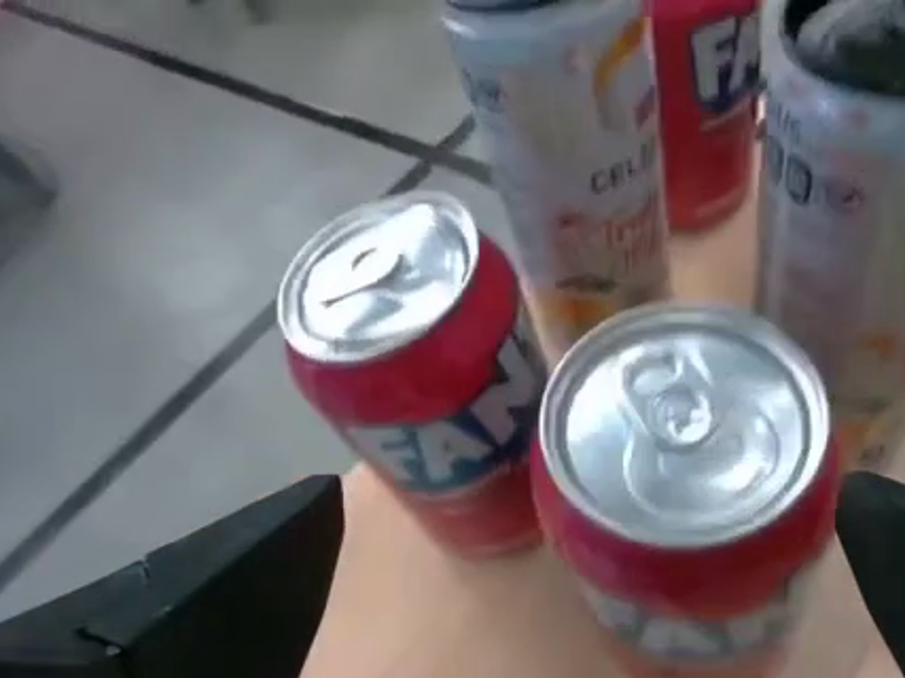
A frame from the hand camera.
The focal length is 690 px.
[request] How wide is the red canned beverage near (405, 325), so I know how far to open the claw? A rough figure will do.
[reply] 0.06 m.
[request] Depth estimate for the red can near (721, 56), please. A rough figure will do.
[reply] 0.25 m.
